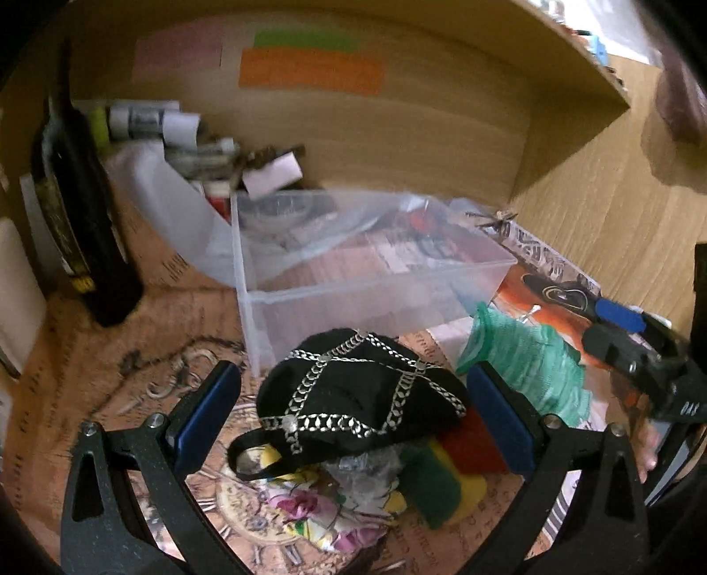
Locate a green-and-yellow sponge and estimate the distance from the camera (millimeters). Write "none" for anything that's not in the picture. column 435, row 480, 105 millimetres
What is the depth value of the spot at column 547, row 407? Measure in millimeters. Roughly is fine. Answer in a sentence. It's roughly 129 millimetres from the lens.
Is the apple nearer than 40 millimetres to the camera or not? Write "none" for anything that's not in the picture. none
